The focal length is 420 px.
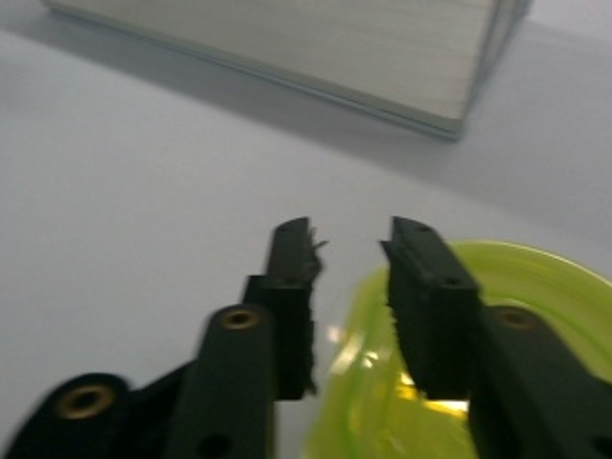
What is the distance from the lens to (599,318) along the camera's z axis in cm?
18.0

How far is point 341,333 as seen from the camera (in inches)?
7.73

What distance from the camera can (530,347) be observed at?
0.204 feet

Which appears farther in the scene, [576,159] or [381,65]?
[381,65]

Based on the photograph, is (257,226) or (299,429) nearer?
(299,429)

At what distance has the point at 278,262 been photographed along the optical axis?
8.8 cm

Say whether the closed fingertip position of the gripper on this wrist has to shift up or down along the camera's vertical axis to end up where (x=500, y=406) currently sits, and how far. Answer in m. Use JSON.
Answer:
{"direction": "down", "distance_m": 0.020}

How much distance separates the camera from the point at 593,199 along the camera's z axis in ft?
0.739

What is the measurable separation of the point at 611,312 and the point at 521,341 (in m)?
0.156

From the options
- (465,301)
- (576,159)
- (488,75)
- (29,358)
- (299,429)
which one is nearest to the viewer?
(465,301)

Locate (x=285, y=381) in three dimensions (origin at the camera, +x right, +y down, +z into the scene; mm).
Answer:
(-4, 29, 80)

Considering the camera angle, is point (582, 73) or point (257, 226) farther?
point (582, 73)

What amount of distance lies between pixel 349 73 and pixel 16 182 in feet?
0.752

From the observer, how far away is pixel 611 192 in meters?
0.227

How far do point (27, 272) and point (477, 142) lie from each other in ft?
0.895

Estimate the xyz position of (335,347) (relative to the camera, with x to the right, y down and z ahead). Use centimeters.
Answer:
(1.4, 5.5, 19.3)

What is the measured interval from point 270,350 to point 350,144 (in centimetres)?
21.7

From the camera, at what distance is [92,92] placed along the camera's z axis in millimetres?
317

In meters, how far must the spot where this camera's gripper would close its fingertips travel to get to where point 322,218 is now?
0.123

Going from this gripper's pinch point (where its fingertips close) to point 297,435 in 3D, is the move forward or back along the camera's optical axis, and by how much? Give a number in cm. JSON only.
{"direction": "forward", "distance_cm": 6.2}

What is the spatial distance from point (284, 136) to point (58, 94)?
186 millimetres

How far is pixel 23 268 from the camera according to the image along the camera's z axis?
23.3cm

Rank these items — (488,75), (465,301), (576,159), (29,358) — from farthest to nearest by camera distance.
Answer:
(488,75)
(576,159)
(29,358)
(465,301)

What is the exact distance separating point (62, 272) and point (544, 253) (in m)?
0.250

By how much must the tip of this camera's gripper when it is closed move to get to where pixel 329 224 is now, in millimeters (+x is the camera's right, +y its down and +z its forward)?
(2, -9, 120)

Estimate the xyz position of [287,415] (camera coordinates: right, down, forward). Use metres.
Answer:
(-0.008, 0.080, 0.179)

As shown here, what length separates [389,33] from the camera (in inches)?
12.04
